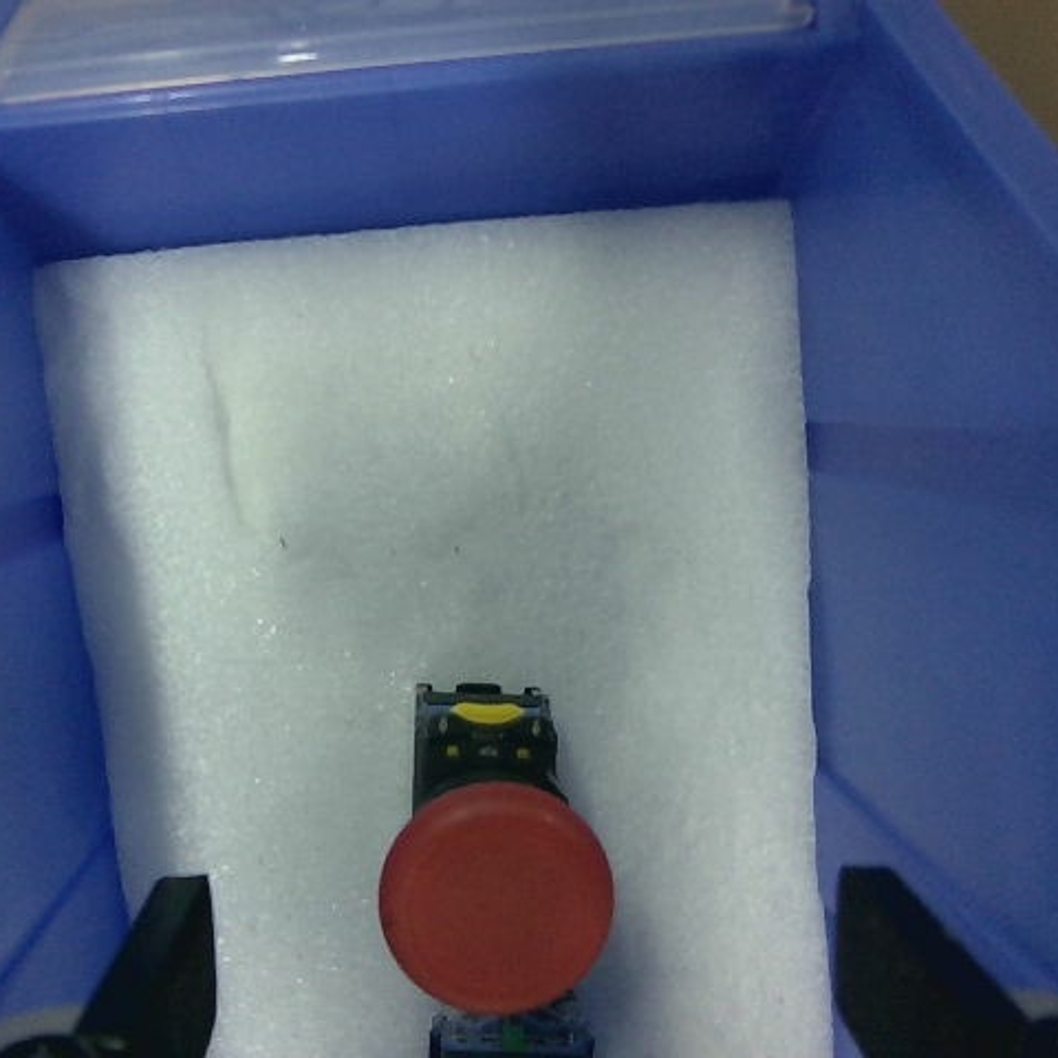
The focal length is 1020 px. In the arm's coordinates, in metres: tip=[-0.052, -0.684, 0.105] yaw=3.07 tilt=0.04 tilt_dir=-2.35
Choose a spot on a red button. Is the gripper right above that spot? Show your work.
Red button: at (497, 884)
Going straight down, the gripper lands at: (513, 883)
Error right in the image ≈ -0.003 m
Error up in the image ≈ 0.000 m
Image right, in the arm's axes = (cos(yaw), sin(yaw)) = (cos(3.07), sin(3.07)) = (-0.997, 0.072)
Image up, in the arm's axes = (-sin(yaw), cos(yaw)) = (-0.072, -0.997)
Move = error right × image right + error up × image up = -0.003 × (-0.997, 0.072) + 0.000 × (-0.072, -0.997) = (0.003, 0.000) m
Target = tip + move = (-0.052, -0.684) + (0.003, 0.000) = (-0.049, -0.684) m
Distance to move = √(0.003² + 0.000²) = 0.003 m
Lined up (within 0.02 m)? 0.003 < 0.02, so yes
